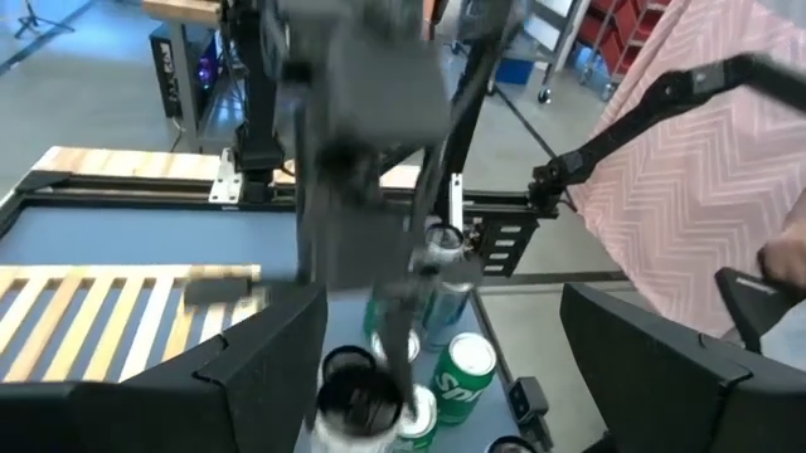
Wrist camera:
To aim the arm at the rack seen at (113, 308), jog it 286mm left and 143mm down.
The along-axis distance from the fingertips to the rack seen at (113, 308) works out to 232mm.
